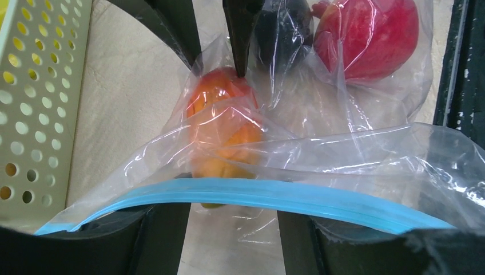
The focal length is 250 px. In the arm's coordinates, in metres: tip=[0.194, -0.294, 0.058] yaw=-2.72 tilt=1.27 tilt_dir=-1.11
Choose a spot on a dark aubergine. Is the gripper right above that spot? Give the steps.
Dark aubergine: at (283, 28)
Where the gripper would land: (233, 179)
Gap right in the picture: about 0.039 m
Gap up in the picture: about 0.143 m
Picture right, in the arm's axes = (cos(yaw), sin(yaw)) = (cos(-2.72), sin(-2.72)) = (-0.912, -0.409)
Picture up, in the arm's axes = (-sin(yaw), cos(yaw)) = (0.409, -0.912)
Move = gap right * picture right + gap up * picture up = 0.039 * (-0.912, -0.409) + 0.143 * (0.409, -0.912) = (0.023, -0.146) m
New position = tip + move = (0.194, -0.294) + (0.023, -0.146) = (0.217, -0.440) m
Length of the move = sqrt(0.023^2 + (-0.146)^2) = 0.148 m
Lined up (within 0.02 m)? 0.148 >= 0.02, so no
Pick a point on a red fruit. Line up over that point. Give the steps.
Red fruit: at (374, 25)
Where the gripper would land: (233, 179)
Gap right in the picture: about 0.098 m
Gap up in the picture: about 0.101 m
Picture right, in the arm's axes = (cos(yaw), sin(yaw)) = (cos(-2.72), sin(-2.72)) = (-0.912, -0.409)
Picture up, in the arm's axes = (-sin(yaw), cos(yaw)) = (0.409, -0.912)
Move = gap right * picture right + gap up * picture up = 0.098 * (-0.912, -0.409) + 0.101 * (0.409, -0.912) = (-0.048, -0.132) m
New position = tip + move = (0.194, -0.294) + (-0.048, -0.132) = (0.146, -0.426) m
Length of the move = sqrt((-0.048)^2 + (-0.132)^2) = 0.140 m
Lined up already (within 0.02 m)? 0.140 >= 0.02, so no
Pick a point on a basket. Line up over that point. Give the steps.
Basket: at (46, 24)
Where the gripper would land: (233, 179)
Gap right in the picture: about -0.159 m
Gap up in the picture: about 0.131 m
Picture right, in the arm's axes = (cos(yaw), sin(yaw)) = (cos(-2.72), sin(-2.72)) = (-0.912, -0.409)
Picture up, in the arm's axes = (-sin(yaw), cos(yaw)) = (0.409, -0.912)
Move = gap right * picture right + gap up * picture up = -0.159 * (-0.912, -0.409) + 0.131 * (0.409, -0.912) = (0.199, -0.054) m
New position = tip + move = (0.194, -0.294) + (0.199, -0.054) = (0.393, -0.348) m
Length of the move = sqrt(0.199^2 + (-0.054)^2) = 0.206 m
Lined up already (within 0.02 m)? 0.206 >= 0.02, so no
